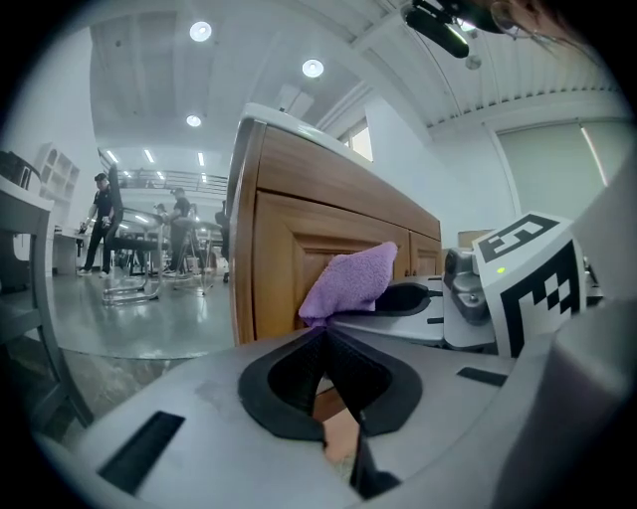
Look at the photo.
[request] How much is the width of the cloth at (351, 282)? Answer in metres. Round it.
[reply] roughly 0.05 metres
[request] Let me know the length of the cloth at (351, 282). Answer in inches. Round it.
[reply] roughly 3 inches
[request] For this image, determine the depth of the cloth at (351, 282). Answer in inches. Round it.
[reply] roughly 5 inches
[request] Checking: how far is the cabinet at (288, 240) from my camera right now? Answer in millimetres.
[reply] roughly 130 millimetres
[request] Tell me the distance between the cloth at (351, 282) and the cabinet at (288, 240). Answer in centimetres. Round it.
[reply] roughly 7 centimetres
